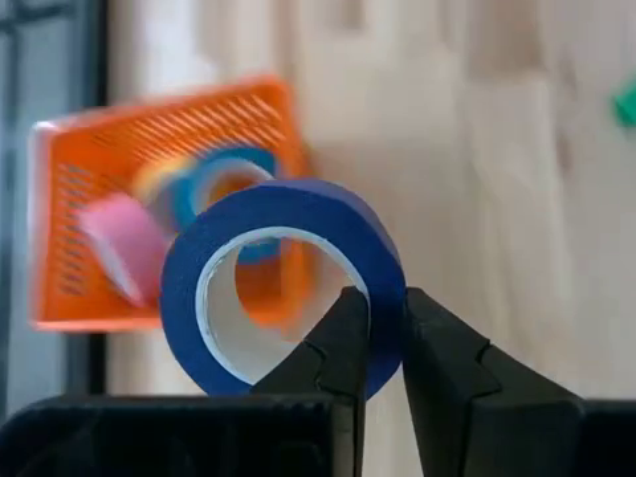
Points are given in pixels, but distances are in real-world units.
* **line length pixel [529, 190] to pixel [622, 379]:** 0.097 m
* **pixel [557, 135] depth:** 0.204 m
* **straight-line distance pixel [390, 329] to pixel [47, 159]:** 0.233 m
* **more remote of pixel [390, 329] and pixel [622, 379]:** pixel [622, 379]
